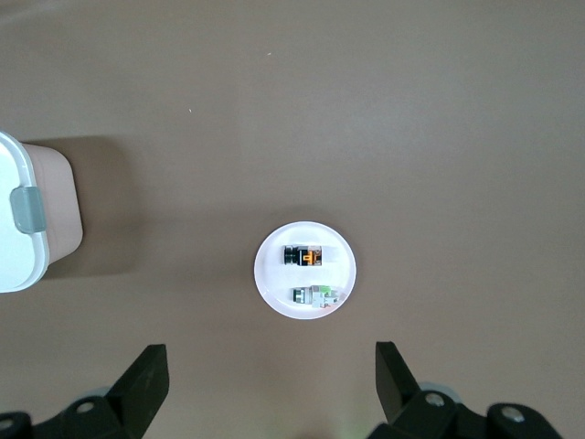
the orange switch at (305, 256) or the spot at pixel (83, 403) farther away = the orange switch at (305, 256)
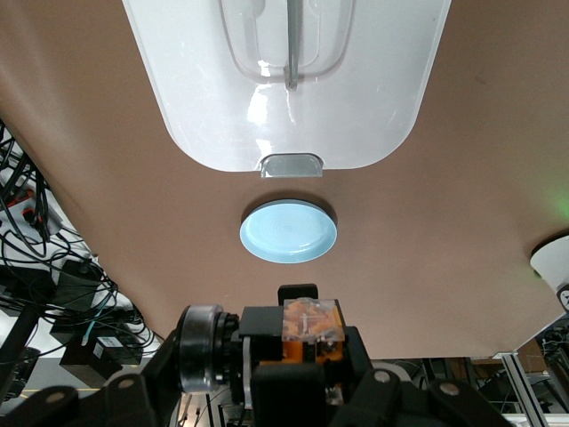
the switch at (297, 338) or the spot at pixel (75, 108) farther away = the spot at pixel (75, 108)
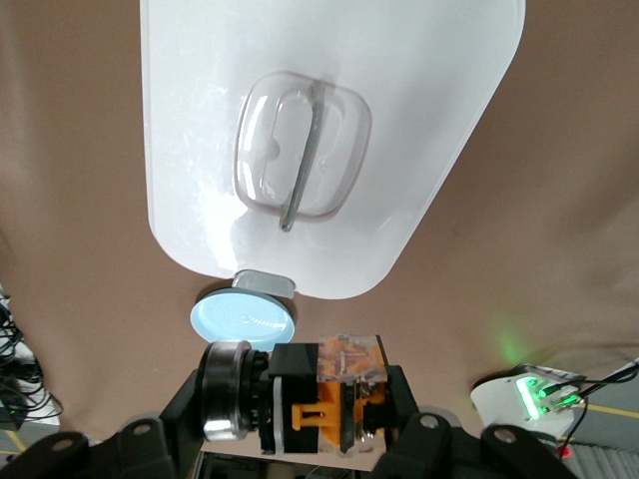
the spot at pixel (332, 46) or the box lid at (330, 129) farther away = the box lid at (330, 129)
